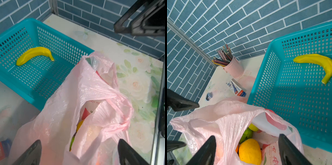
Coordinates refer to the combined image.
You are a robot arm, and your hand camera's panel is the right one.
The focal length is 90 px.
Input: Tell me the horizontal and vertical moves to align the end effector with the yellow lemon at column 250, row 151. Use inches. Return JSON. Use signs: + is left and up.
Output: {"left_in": -0.6, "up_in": -7.7}
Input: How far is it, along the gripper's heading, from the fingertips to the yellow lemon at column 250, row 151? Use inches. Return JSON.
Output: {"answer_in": 4.0}
